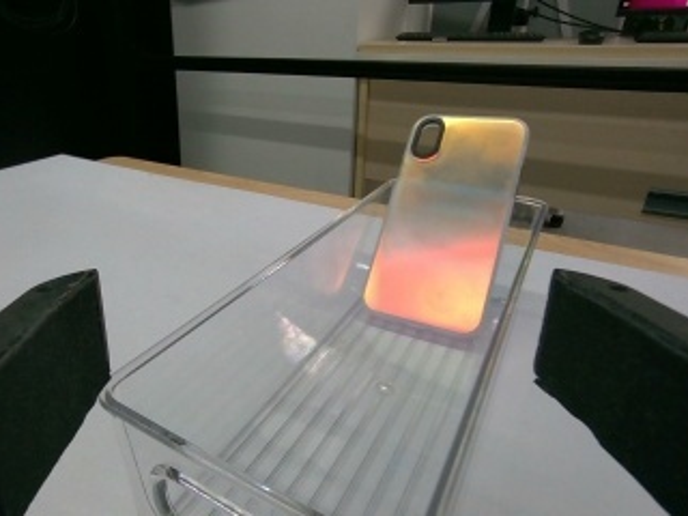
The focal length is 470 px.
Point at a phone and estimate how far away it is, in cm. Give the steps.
Position in the image: (454, 190)
Endpoints: (418, 321), (474, 117)
Apparent size = sqrt((474 - 418)**2 + (321 - 117)**2) = 212 px
Actual size ~ 13.9 cm
Distance = focal length * actual size / apparent size = 470 * 13.9 / 212 = 30.8 cm
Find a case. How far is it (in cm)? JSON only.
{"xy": [295, 407], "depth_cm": 22.7}
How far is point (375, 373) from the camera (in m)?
0.250
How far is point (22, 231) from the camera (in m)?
0.436
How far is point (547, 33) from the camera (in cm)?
170.1
